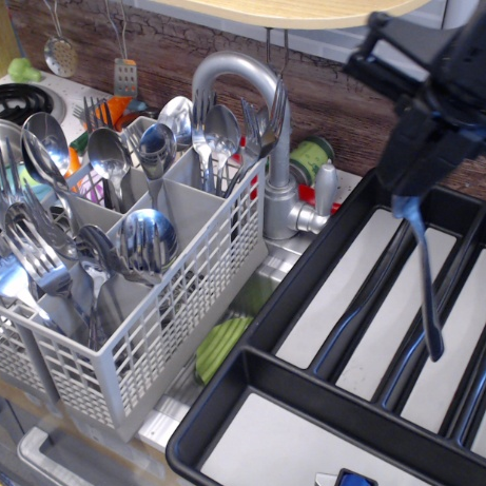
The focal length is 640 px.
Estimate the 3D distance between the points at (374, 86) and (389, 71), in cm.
0.9
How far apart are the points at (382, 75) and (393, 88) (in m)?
0.008
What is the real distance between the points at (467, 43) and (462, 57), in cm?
0.6
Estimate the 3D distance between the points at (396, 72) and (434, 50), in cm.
2.0
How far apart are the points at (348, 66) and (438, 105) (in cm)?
4.3
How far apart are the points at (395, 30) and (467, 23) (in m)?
0.033
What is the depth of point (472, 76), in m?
0.254
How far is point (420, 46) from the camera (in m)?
0.264
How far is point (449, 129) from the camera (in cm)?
28.3
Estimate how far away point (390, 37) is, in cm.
26.2
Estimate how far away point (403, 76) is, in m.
0.280
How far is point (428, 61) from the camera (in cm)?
26.1
